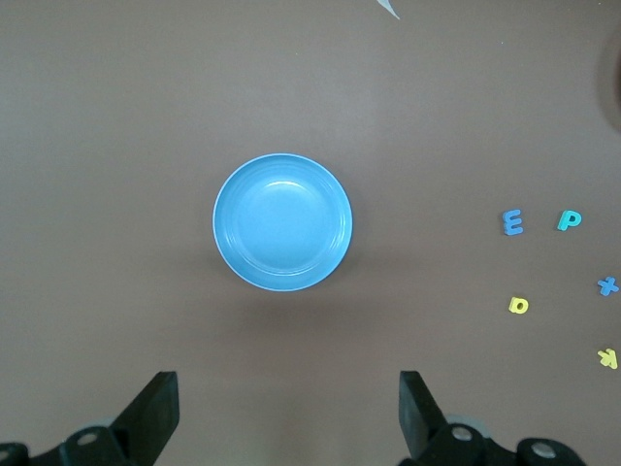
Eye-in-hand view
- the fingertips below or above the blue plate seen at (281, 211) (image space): Below.
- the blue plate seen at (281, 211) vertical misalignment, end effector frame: 66 mm up.
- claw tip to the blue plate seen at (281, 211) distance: 399 mm.
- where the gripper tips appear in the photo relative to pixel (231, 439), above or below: Above.
